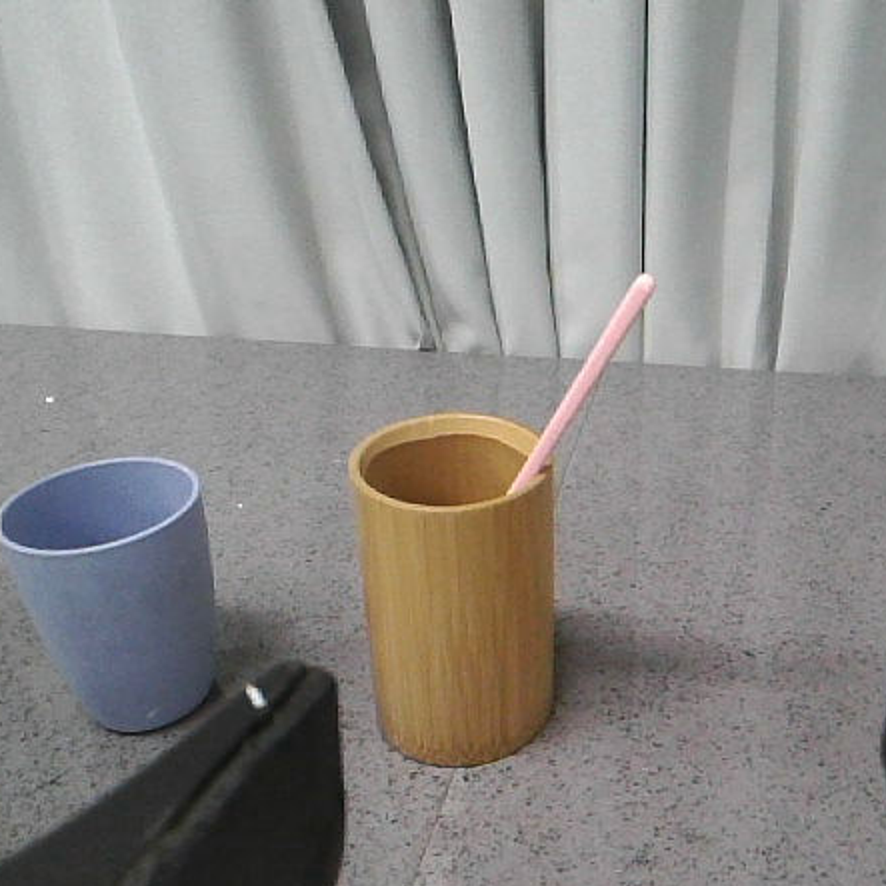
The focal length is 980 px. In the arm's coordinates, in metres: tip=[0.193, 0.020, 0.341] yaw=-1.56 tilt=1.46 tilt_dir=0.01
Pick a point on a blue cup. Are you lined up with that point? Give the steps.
Blue cup: pixel (121, 641)
Where the gripper would land if lowered vertically: below the picture
Gap right in the picture ≈ -0.204 m
Gap up in the picture ≈ 0.239 m
Picture right, in the arm's axes = (cos(yaw), sin(yaw)) = (cos(-1.56), sin(-1.56)) = (0.011, -1.000)
Picture up, in the arm's axes = (-sin(yaw), cos(yaw)) = (1.000, 0.011)
Move = gap right × picture right + gap up × picture up = -0.204 × (0.011, -1.000) + 0.239 × (1.000, 0.011) = (0.237, 0.207) m
Target = tip + move = (0.193, 0.020) + (0.237, 0.207) = (0.430, 0.227) m
Length of the move = √(0.237² + 0.207²) = 0.315 m
Lined up (within 0.02 m)? 0.315 ≥ 0.02, so no
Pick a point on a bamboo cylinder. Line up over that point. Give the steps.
Bamboo cylinder: pixel (455, 551)
Where the gripper would land if lowered vertically: below the picture
Gap right in the picture ≈ -0.060 m
Gap up in the picture ≈ 0.224 m
Picture right, in the arm's axes = (cos(yaw), sin(yaw)) = (cos(-1.56), sin(-1.56)) = (0.011, -1.000)
Picture up, in the arm's axes = (-sin(yaw), cos(yaw)) = (1.000, 0.011)
Move = gap right × picture right + gap up × picture up = -0.060 × (0.011, -1.000) + 0.224 × (1.000, 0.011) = (0.223, 0.062) m
Target = tip + move = (0.193, 0.020) + (0.223, 0.062) = (0.416, 0.082) m
Length of the move = √(0.223² + 0.062²) = 0.231 m
Lined up before the move (within 0.02 m)? 0.231 ≥ 0.02, so no
